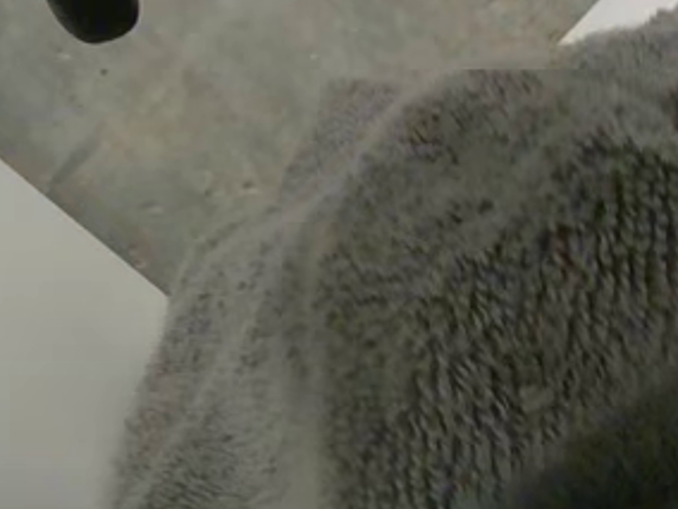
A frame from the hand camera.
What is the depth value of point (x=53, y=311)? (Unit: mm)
Approximately 358 mm.
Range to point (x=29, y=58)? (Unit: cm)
Approximately 44.9 cm.
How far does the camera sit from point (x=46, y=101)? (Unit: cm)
Approximately 45.4 cm.
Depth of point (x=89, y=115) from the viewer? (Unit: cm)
Approximately 45.7 cm.
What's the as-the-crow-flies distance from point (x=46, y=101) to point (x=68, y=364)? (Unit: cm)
Approximately 16.7 cm.
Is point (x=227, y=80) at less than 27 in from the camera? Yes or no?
Yes.
